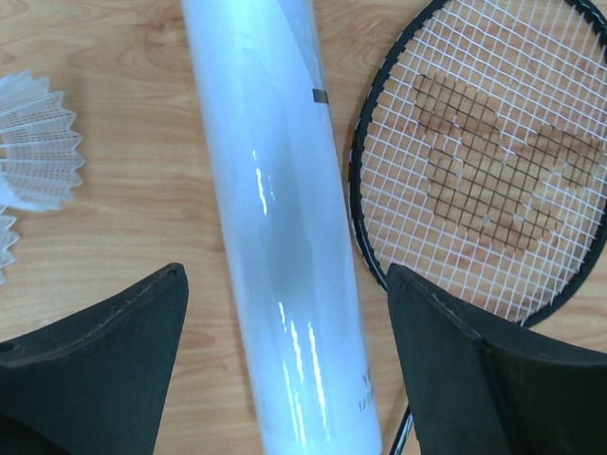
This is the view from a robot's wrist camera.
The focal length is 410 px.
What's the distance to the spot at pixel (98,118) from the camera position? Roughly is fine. 21 centimeters
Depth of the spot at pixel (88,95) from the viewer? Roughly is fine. 21 centimeters
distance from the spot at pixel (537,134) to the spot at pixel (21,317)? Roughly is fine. 34 centimeters
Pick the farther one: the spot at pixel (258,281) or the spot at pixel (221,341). the spot at pixel (221,341)
